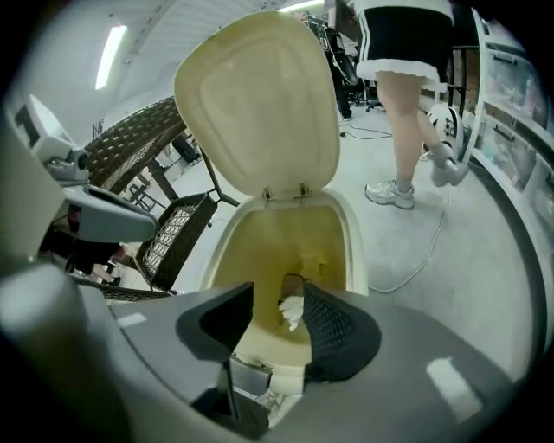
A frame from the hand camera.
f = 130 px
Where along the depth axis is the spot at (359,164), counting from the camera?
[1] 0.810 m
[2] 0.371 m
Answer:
[1]
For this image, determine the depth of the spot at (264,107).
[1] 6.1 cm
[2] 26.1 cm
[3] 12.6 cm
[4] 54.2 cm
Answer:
[3]
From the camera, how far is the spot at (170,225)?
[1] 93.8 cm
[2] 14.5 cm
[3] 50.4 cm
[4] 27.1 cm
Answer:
[3]
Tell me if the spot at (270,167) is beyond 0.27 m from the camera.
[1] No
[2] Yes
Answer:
[1]
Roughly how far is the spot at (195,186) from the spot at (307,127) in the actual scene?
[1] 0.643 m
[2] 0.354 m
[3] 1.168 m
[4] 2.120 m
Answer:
[4]
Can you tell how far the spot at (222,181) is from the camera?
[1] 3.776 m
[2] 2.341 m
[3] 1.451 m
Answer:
[3]
